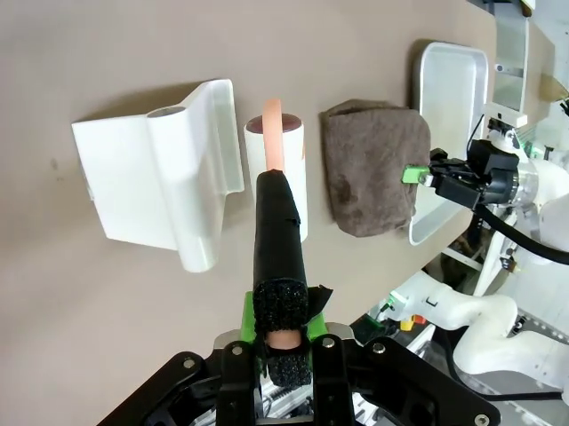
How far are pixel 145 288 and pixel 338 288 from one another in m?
0.313

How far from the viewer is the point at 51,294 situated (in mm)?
226

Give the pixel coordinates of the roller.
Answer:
[286,173]

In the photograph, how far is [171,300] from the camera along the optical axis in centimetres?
31.4

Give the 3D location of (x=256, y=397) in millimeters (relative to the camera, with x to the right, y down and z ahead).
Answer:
(-11, 54, 93)

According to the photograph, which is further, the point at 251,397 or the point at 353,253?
the point at 353,253

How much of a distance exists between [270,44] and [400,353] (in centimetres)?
28.1

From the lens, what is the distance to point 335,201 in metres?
0.398

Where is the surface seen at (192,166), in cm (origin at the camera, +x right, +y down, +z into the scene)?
(-5.6, -3.6, 17.6)

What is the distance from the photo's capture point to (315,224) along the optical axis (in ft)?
1.348

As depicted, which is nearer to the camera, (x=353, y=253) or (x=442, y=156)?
(x=442, y=156)

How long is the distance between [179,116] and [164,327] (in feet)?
0.812

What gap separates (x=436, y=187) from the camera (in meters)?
0.364

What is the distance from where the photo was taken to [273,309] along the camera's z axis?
11.8 centimetres

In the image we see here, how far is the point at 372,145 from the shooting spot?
358mm

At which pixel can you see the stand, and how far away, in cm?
[164, 173], 17.2 cm

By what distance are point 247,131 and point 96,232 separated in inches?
6.05

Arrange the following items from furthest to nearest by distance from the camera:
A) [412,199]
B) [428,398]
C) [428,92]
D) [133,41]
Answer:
[428,92]
[412,199]
[133,41]
[428,398]

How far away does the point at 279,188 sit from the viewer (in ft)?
0.561
